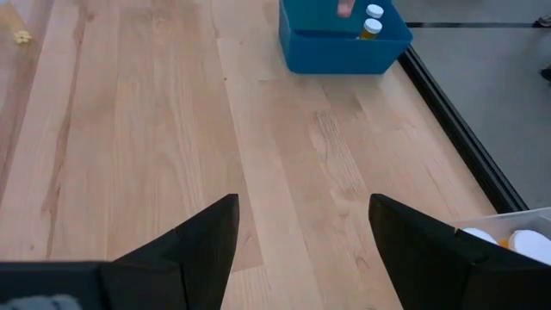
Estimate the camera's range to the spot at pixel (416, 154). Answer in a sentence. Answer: Along the camera's viewing axis, the spot at pixel (416, 154) is 37.1 cm out.
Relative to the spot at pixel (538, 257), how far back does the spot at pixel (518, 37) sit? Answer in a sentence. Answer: The range offset of the spot at pixel (518, 37) beyond the spot at pixel (538, 257) is 202.8 cm.
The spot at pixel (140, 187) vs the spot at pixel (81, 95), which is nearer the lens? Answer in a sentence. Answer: The nearer to the camera, of the spot at pixel (140, 187) and the spot at pixel (81, 95), is the spot at pixel (140, 187).
